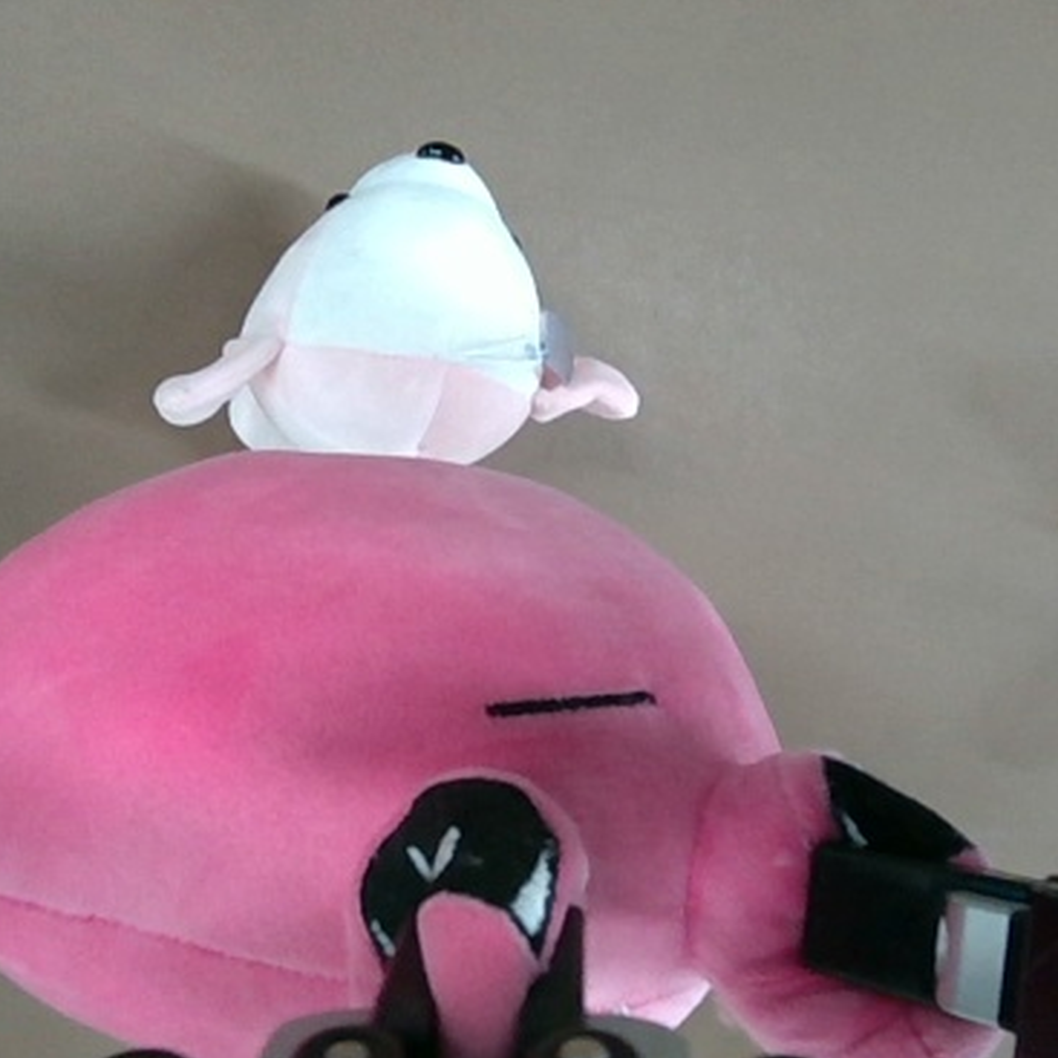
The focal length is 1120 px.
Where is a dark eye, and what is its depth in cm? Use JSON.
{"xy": [471, 866], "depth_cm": 14.8}
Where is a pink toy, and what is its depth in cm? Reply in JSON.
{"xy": [269, 699], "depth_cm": 18.6}
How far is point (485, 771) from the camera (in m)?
0.172
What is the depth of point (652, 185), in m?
0.541
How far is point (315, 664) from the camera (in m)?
0.188
